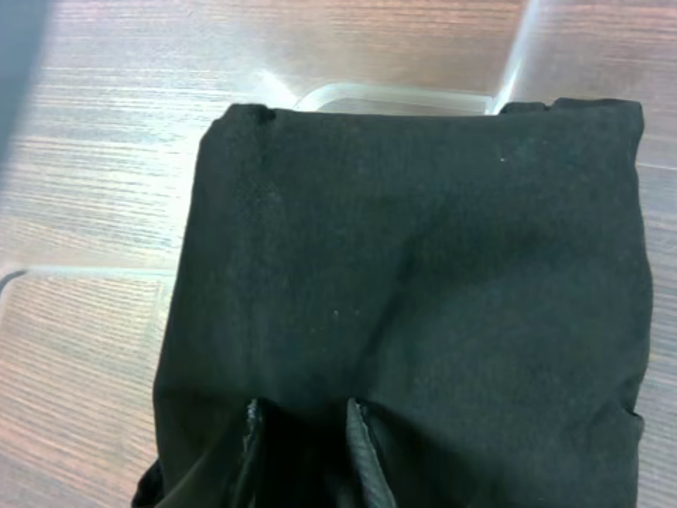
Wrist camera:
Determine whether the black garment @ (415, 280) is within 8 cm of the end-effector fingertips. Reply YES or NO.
YES

